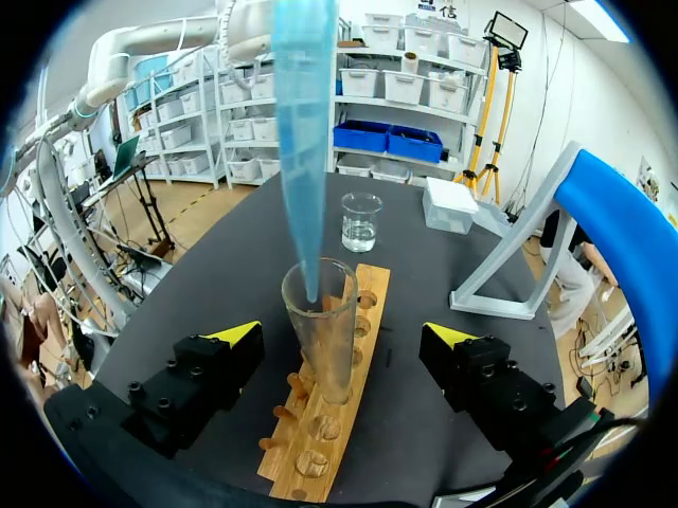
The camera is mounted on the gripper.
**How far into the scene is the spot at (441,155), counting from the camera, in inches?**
about 62 inches

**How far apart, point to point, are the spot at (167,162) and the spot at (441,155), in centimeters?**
about 340 centimeters

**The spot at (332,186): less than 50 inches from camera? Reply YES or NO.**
YES

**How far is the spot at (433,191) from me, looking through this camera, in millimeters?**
about 441 millimeters

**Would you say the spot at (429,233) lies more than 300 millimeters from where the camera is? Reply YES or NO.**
YES

